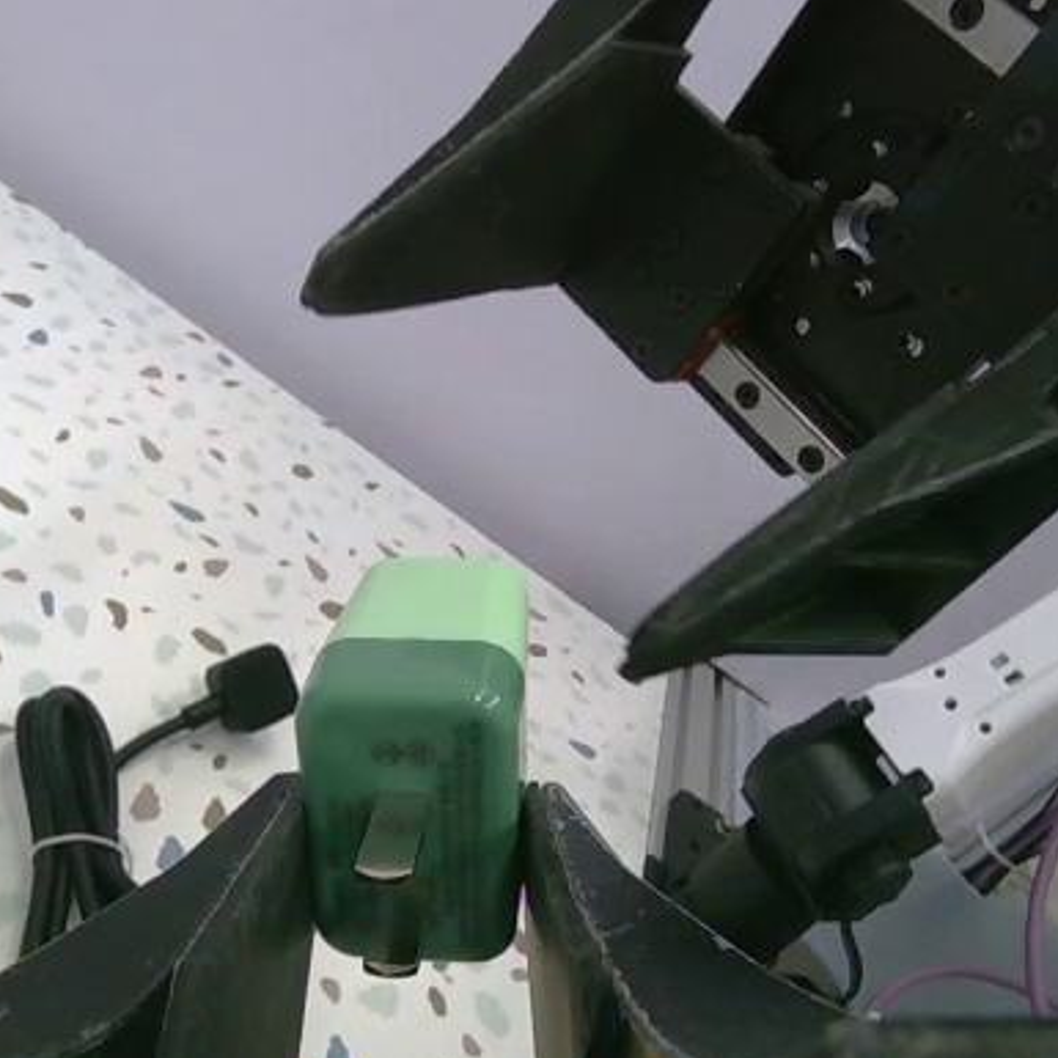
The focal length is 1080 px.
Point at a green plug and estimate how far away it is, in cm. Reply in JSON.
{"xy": [413, 702], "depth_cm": 12.4}
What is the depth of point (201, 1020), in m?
0.082
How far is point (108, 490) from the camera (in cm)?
57.7
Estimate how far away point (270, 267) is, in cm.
78.5
